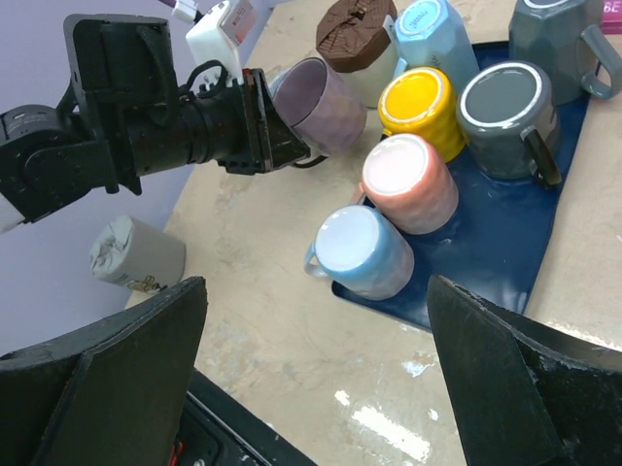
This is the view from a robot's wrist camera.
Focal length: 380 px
Looking across the image horizontally, which side of the yellow mug at (418, 102) are the gripper fingers on?
left
In terms of horizontal position, does the blue tray at (489, 249) sit left of the gripper?
no
Getting the yellow mug at (418, 102) to the purple mug at (298, 89) means moving it which way on screen, right or left?
left
To reach the yellow mug at (418, 102), which vertical direction in the picture must the blue tray at (489, 249) travel?
up
